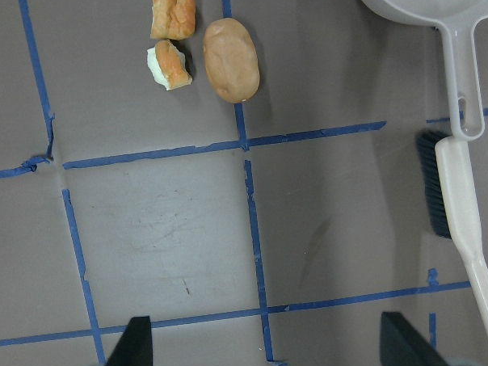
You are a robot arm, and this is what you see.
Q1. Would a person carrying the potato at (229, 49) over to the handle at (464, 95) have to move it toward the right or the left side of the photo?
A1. right

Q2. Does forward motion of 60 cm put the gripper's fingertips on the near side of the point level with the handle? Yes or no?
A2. No.

